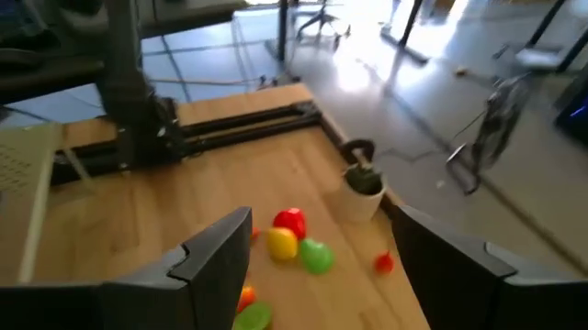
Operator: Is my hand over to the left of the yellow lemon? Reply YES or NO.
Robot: NO
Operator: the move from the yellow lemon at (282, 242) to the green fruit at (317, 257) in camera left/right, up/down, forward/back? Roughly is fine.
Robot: right by 5 centimeters, then down by 2 centimeters, then forward by 0 centimeters
